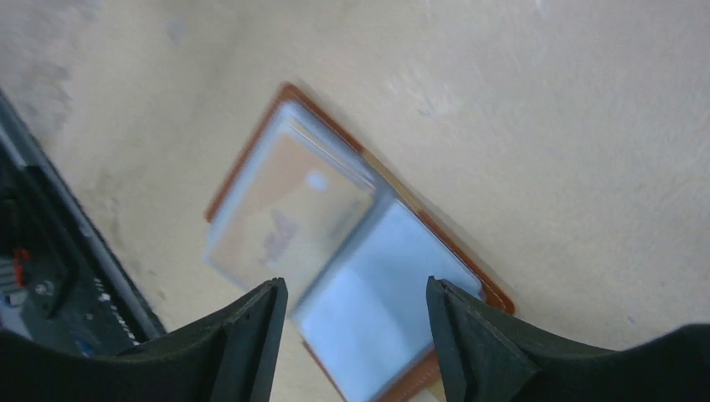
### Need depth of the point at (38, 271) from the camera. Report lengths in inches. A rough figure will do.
13 in

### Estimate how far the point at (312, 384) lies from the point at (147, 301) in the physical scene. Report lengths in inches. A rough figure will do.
6 in

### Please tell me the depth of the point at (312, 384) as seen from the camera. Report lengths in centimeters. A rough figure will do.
21 cm

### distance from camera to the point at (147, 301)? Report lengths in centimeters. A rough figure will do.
28 cm

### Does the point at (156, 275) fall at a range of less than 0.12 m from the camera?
No

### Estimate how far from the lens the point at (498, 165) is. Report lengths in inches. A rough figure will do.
6 in

